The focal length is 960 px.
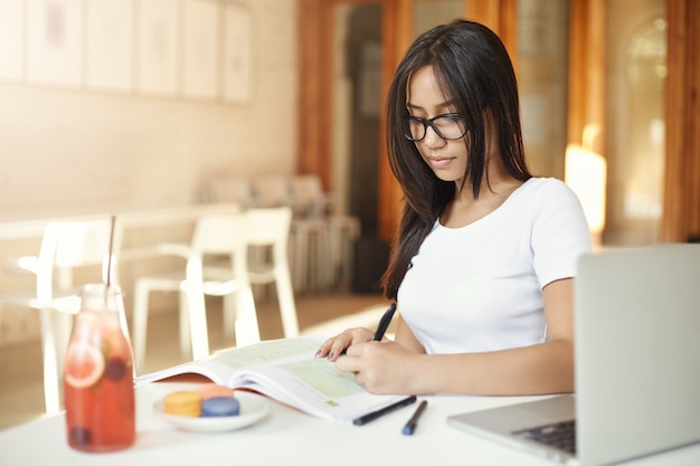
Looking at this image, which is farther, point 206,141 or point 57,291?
point 206,141

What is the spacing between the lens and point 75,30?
611 cm

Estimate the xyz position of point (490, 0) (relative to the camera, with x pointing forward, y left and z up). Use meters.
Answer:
(7.52, -1.10, 1.82)

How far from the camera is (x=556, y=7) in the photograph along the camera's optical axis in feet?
24.4

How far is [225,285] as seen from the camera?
17.2ft

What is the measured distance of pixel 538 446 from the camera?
1.18 m

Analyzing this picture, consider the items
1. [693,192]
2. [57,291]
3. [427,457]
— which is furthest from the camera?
[693,192]

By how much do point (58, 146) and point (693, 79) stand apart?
173 inches

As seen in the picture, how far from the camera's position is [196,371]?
1528mm

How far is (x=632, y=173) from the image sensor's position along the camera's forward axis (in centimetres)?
715

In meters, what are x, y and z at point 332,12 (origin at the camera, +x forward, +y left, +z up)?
(8.45, 0.15, 1.94)

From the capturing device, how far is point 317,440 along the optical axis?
1.25 metres

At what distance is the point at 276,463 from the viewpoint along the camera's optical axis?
1.16 m

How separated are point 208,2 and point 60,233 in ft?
11.8

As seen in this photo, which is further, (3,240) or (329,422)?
(3,240)

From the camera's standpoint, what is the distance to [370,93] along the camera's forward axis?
845 cm

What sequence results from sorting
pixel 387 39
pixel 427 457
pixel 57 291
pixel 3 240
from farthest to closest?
pixel 387 39 → pixel 3 240 → pixel 57 291 → pixel 427 457

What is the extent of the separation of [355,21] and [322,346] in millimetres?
7105

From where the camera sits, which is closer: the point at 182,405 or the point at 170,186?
the point at 182,405

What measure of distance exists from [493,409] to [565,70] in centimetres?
640

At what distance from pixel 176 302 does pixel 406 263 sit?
17.8 feet

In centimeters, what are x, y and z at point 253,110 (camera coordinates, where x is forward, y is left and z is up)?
(803, 81, 103)

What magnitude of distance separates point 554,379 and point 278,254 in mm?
4236
